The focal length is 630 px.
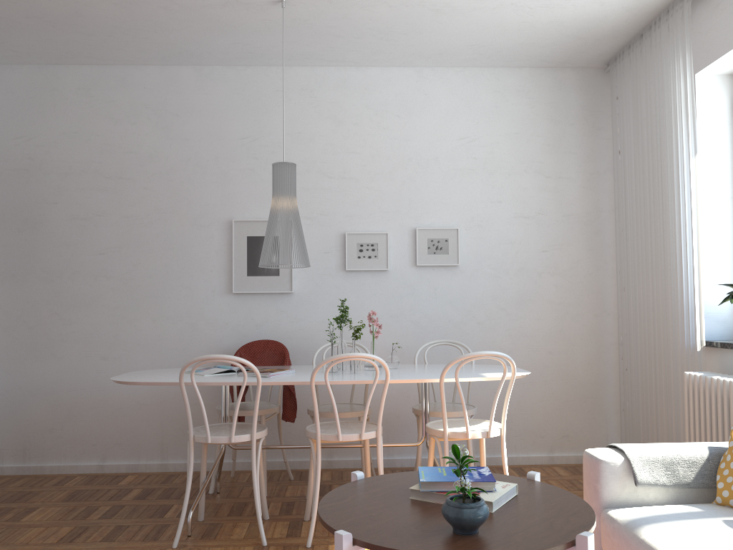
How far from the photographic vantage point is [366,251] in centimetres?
456

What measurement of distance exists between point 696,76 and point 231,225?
3.10 metres

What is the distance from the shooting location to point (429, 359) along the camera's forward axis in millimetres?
4591

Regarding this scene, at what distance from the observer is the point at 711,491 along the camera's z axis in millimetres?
2220

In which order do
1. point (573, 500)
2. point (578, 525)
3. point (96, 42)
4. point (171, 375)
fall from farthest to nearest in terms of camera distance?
point (96, 42) → point (171, 375) → point (573, 500) → point (578, 525)

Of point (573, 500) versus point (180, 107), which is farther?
point (180, 107)

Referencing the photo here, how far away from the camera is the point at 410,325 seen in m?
4.59

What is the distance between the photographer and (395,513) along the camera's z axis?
139 cm

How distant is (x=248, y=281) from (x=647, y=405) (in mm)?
2785

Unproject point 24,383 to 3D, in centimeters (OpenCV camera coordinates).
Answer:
(-241, 69, 447)

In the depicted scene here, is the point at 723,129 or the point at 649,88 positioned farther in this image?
the point at 649,88

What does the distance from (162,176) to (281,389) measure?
1770 mm

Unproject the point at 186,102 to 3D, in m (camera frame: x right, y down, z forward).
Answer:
(-1.30, -1.33, 4.59)

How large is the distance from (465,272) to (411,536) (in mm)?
3490

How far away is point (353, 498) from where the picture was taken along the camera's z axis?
1.50 m

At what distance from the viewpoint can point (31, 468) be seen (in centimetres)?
443

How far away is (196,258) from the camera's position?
14.9ft

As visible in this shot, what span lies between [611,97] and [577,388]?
2102mm

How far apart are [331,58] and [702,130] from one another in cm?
244

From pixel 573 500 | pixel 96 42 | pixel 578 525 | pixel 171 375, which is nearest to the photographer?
pixel 578 525

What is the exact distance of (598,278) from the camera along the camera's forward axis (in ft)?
15.3

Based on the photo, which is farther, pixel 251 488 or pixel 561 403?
pixel 561 403

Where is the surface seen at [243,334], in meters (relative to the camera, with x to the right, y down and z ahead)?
(-0.88, 0.34, 4.54)
